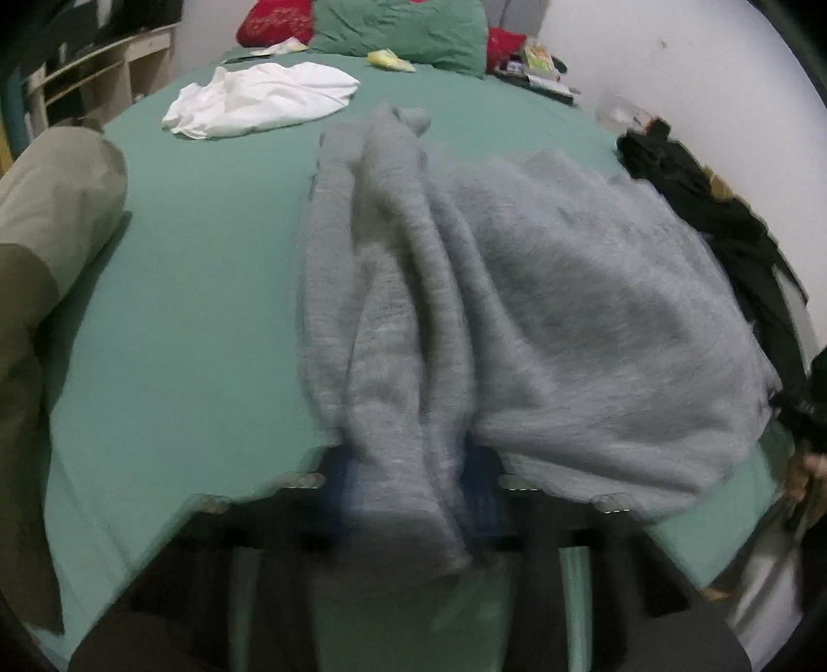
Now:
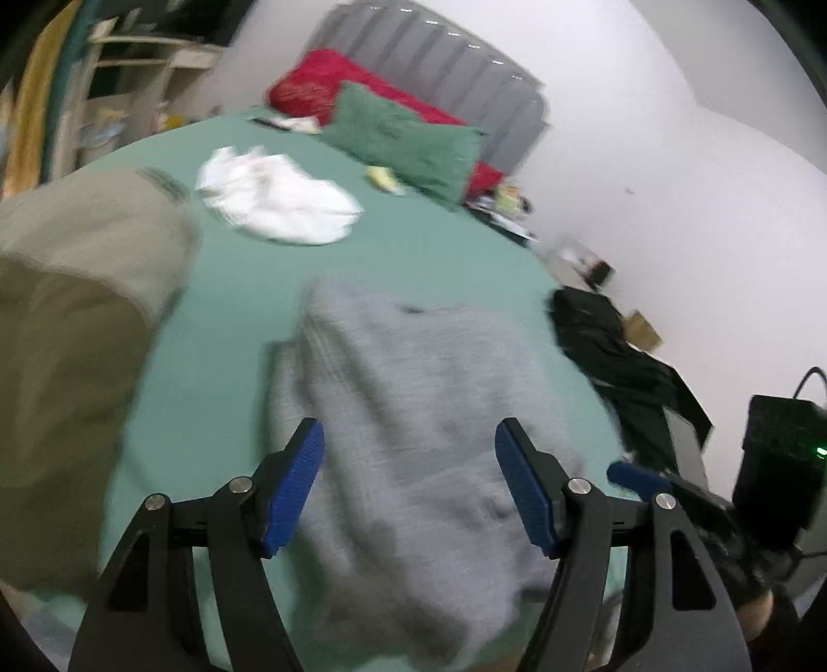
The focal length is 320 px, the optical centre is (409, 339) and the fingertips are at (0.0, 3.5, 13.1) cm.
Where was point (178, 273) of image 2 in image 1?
[115, 199]
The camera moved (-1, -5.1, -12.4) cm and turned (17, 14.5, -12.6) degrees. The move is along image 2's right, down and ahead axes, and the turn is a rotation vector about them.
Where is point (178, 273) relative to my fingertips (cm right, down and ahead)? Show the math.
Same point in image 1: (115, 199)
Lens distortion: too large to triangulate
Estimated depth ≈ 22.1 cm
Right of the camera ≈ -20.2 cm
Down from the camera ≈ -5.8 cm
From the fingertips = (right, down, depth) - fingertips = (-20.2, -5.8, 22.1) - (0.0, 3.5, 13.1) = (-20.2, -9.3, 9.0) cm
Is that point where the fingertips would close? no
